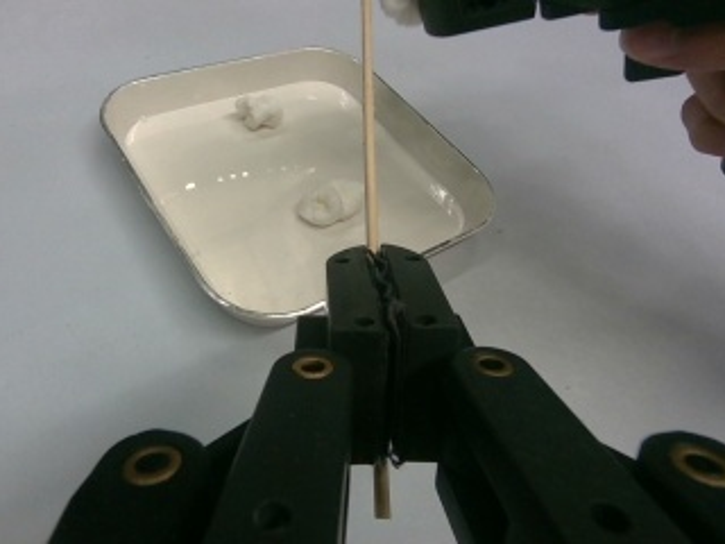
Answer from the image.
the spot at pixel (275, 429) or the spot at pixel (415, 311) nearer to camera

The spot at pixel (275, 429) is in front.

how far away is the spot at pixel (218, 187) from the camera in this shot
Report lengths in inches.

The camera is 8.9 inches from the spot at pixel (218, 187).

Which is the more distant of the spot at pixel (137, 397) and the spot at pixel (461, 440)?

Probably the spot at pixel (137, 397).

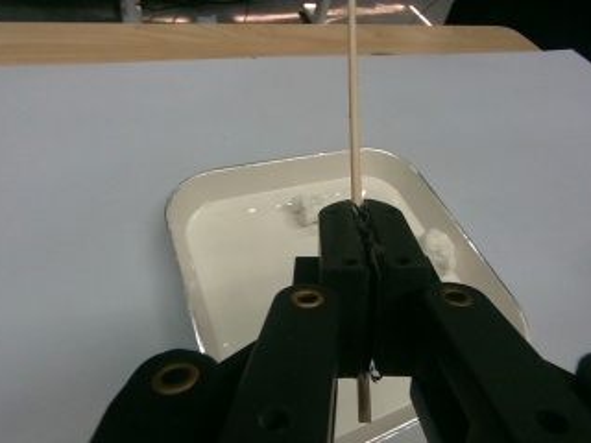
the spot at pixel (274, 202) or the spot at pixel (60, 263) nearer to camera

The spot at pixel (60, 263) is in front.

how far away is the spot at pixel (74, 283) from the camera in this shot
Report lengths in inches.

The camera is 7.4 inches from the spot at pixel (74, 283).

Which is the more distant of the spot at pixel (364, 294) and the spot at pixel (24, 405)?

Probably the spot at pixel (24, 405).

